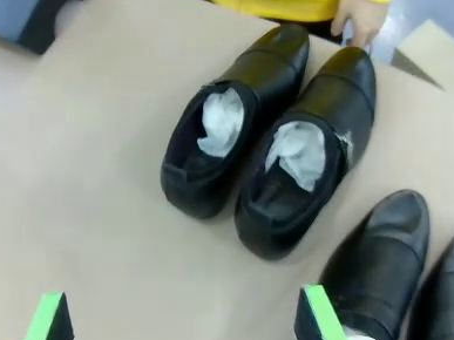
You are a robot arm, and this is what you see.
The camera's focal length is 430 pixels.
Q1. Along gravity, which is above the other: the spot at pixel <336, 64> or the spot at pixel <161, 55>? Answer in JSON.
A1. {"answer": "spot at pixel <336, 64>"}

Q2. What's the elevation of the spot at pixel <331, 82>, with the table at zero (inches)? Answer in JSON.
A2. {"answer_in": 1.9}

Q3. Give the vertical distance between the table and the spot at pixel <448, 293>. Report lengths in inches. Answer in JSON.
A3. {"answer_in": 1.9}

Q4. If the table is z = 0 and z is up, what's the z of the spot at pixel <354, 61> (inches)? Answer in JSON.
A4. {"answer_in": 1.5}

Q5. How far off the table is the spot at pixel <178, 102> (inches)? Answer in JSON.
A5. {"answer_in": 0.0}

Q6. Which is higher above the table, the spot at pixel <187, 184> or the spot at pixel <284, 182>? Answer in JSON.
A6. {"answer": "spot at pixel <187, 184>"}

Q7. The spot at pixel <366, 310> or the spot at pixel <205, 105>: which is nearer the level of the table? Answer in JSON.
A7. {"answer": "spot at pixel <205, 105>"}

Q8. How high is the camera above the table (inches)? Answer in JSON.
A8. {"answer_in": 17.2}

